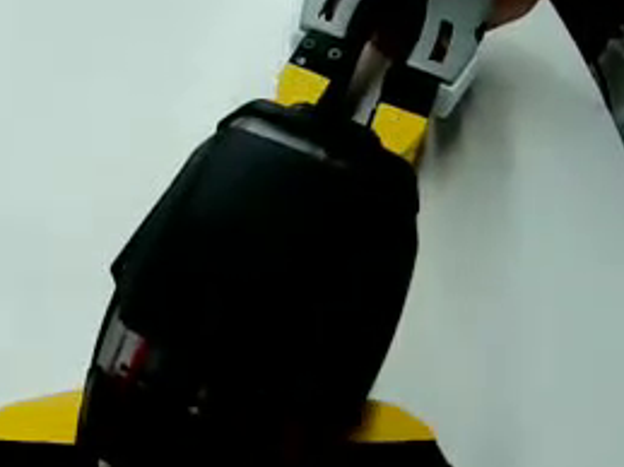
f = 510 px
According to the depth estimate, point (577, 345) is 19 cm from the camera.
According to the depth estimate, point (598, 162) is 30 cm from the camera.
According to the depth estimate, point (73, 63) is 21 cm from the camera.
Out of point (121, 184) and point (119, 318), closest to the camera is point (119, 318).
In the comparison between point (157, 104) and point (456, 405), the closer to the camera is point (456, 405).
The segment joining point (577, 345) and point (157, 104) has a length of 21 cm.
